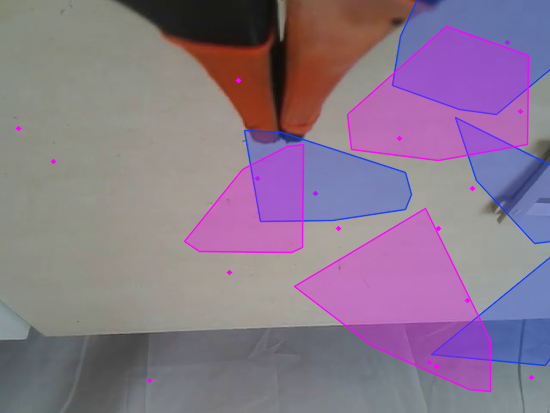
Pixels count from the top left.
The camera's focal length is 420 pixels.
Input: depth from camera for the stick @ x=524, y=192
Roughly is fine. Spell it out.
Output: Forty-one centimetres
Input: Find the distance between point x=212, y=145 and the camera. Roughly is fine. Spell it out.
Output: Thirty-five centimetres
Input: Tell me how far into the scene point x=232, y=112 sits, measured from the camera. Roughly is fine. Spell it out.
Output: Thirty-three centimetres
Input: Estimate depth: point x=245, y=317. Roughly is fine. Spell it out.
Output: Sixty-three centimetres
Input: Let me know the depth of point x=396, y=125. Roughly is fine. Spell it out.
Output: Thirty-five centimetres
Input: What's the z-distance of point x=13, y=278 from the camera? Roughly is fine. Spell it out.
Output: Fifty-one centimetres
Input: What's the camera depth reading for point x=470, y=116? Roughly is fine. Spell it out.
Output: Thirty-four centimetres
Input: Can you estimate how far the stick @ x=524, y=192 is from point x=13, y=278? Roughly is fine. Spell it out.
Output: Fifty-seven centimetres
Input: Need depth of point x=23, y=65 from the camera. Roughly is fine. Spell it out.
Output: Twenty-nine centimetres
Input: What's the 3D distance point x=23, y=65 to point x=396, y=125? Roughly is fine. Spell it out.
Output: Twenty-eight centimetres
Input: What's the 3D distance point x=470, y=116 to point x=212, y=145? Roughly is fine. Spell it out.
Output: Twenty-one centimetres
